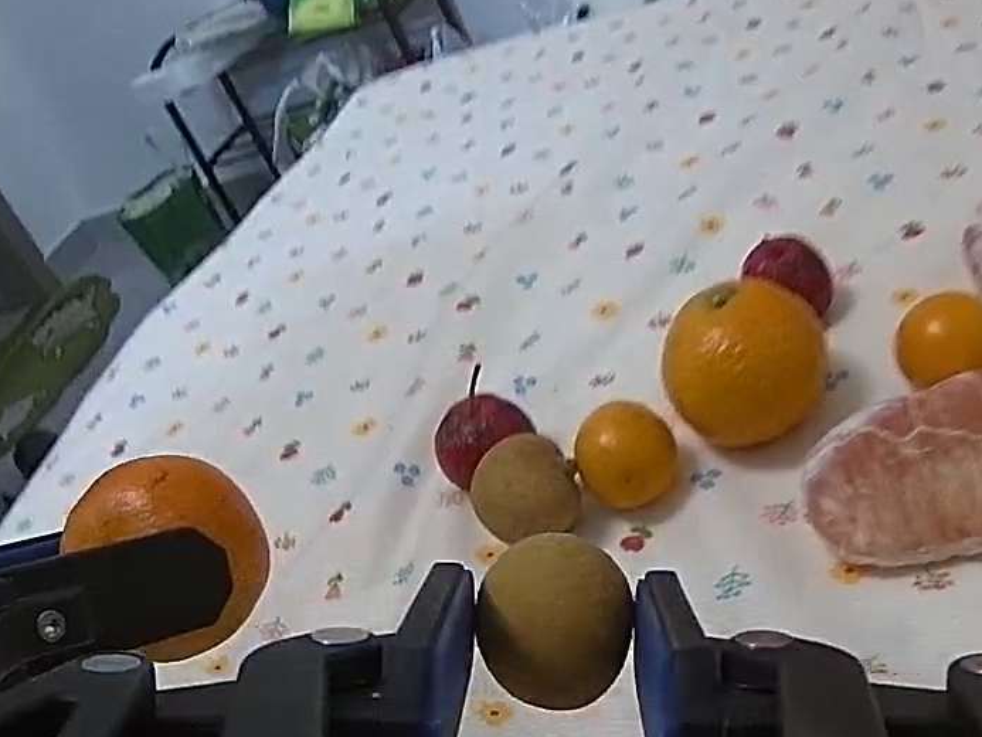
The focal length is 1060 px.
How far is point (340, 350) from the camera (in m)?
0.36
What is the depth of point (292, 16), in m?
1.93
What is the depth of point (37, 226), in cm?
272.6
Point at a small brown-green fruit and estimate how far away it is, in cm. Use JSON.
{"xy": [559, 603], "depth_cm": 12.8}
